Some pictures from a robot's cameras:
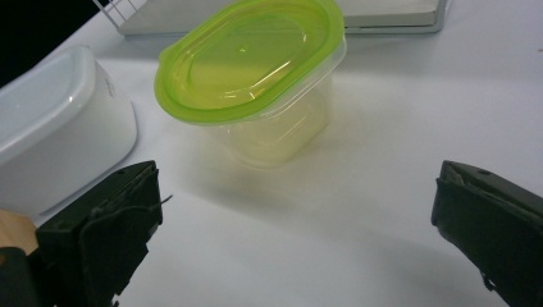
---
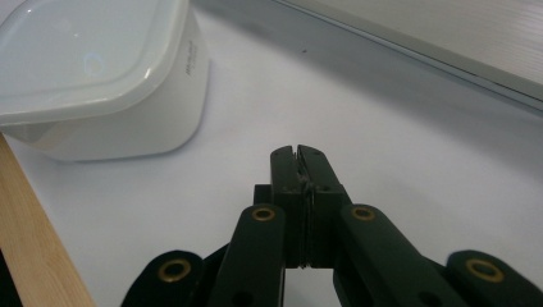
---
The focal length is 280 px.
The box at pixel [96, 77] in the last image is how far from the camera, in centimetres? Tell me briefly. Roughly 14.0 centimetres from the viewpoint.
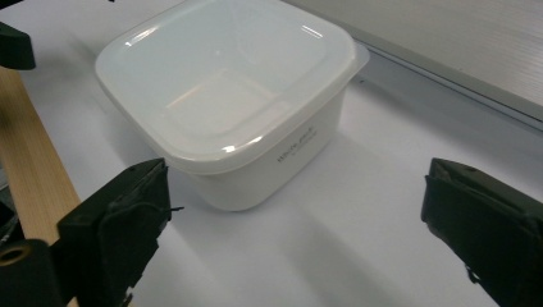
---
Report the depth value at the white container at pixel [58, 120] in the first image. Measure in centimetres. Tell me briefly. Maybe 18.1 centimetres.
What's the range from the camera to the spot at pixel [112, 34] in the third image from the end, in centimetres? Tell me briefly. 42.2 centimetres from the camera.
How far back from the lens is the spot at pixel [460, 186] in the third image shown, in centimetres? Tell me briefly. 7.6 centimetres.
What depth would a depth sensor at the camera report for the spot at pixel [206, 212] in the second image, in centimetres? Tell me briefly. Approximately 16.4 centimetres.
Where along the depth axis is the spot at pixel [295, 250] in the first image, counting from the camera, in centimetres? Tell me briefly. About 14.2 centimetres from the camera.
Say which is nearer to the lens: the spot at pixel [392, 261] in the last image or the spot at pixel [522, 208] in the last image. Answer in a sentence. It's the spot at pixel [522, 208] in the last image.
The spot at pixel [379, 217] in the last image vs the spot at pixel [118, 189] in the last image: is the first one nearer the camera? nope
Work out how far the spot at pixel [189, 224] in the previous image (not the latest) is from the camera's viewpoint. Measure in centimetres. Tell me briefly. Roughly 16.3 centimetres from the viewpoint.
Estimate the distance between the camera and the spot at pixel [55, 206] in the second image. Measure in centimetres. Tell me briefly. 18.5 centimetres.
